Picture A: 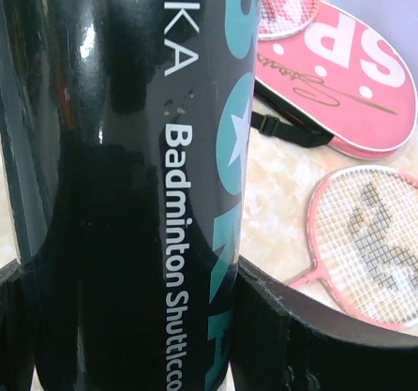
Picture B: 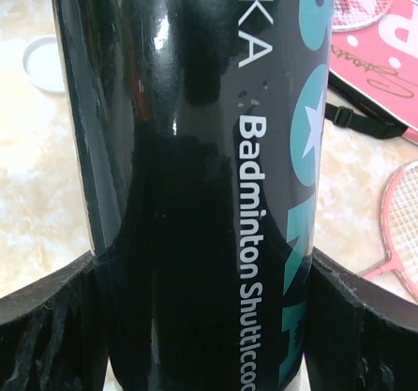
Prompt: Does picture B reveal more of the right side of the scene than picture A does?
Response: No

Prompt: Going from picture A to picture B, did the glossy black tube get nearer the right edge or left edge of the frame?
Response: Right edge

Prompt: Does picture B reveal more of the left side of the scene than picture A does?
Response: Yes

